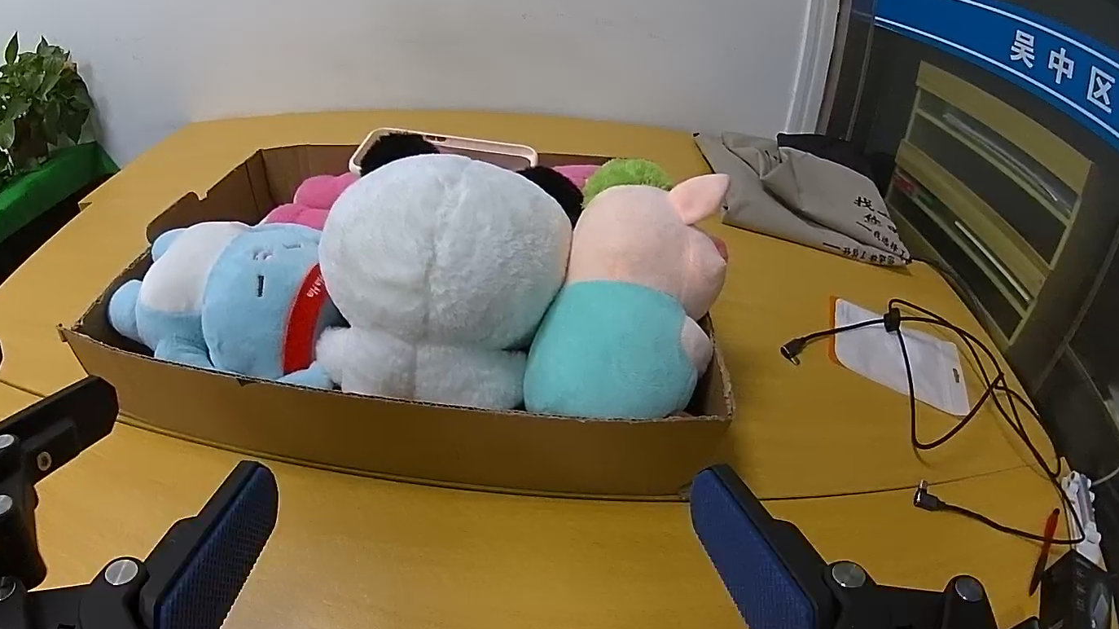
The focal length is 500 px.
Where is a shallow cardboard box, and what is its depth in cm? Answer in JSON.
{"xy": [348, 432], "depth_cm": 27.5}
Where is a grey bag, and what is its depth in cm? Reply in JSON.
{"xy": [786, 192], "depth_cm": 57.5}
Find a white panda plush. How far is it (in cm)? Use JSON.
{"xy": [442, 255], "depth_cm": 26.2}
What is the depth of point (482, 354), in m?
0.289
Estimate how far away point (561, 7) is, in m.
0.773
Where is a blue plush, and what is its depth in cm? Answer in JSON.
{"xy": [610, 354], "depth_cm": 26.0}
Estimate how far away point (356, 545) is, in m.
0.270
